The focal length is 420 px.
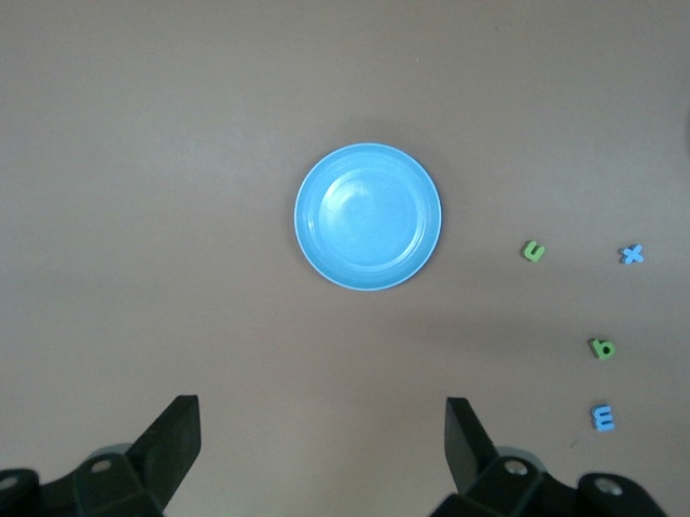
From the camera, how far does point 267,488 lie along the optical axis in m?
0.653

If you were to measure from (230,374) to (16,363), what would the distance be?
337mm

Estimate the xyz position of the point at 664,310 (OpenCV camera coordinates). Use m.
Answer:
(0.449, 0.068, 0.587)

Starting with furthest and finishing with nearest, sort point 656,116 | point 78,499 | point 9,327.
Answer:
point 9,327
point 656,116
point 78,499

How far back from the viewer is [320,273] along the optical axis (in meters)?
0.580

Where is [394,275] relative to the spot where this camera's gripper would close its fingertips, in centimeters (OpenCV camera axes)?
(7.4, -4.5, 41.8)

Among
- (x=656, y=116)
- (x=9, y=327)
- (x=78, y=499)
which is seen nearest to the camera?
(x=78, y=499)

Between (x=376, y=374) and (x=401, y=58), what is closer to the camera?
(x=401, y=58)

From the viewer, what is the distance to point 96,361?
25.10 inches

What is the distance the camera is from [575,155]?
22.25 inches

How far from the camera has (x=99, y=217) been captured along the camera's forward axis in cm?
60.7

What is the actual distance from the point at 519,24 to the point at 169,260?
1.908ft

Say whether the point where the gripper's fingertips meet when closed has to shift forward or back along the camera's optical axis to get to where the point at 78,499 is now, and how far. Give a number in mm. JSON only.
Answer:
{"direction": "back", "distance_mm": 70}

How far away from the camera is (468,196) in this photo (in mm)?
580

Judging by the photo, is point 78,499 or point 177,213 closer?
point 78,499

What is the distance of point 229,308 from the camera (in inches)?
24.27

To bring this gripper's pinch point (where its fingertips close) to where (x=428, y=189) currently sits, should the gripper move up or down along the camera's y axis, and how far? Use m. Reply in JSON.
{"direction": "up", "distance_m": 0.162}

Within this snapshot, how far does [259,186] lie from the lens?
59.1 cm

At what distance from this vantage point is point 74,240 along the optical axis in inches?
24.14

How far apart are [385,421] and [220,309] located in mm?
299

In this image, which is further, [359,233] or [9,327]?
[9,327]

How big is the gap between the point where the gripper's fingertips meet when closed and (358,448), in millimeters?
522

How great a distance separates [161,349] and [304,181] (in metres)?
0.336

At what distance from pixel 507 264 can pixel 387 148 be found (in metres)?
0.234

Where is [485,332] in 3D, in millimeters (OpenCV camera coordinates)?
(199, 100, 603)

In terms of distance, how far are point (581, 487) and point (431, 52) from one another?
57.0cm

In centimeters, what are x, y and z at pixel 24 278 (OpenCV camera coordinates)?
(-48.9, 2.3, 62.5)
